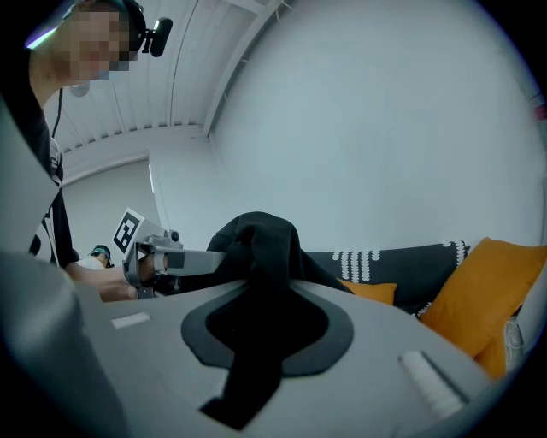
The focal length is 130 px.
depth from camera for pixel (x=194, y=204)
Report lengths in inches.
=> around 79.0 in
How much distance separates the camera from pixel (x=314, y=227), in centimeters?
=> around 113.6 cm
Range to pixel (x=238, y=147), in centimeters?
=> around 171.1 cm
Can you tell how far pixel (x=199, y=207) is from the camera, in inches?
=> around 80.6 in
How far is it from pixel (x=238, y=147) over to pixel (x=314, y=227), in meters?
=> around 1.513 m
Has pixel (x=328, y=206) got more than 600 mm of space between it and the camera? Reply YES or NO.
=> YES
